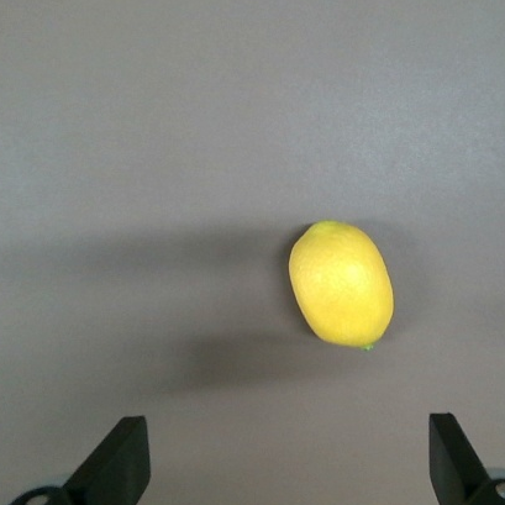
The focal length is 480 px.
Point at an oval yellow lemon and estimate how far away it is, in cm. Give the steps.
Pixel: (341, 283)
Edges: (320, 221), (362, 348)
Span in the image = sqrt((362 - 320)**2 + (348 - 221)**2) = 134 px
Actual span ~ 8.4 cm
Depth = focal length * actual span / span in the image = 480 * 8.4 / 134 = 30.1 cm
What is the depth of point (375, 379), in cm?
34.6
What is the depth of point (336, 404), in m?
0.348
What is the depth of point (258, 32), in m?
0.315
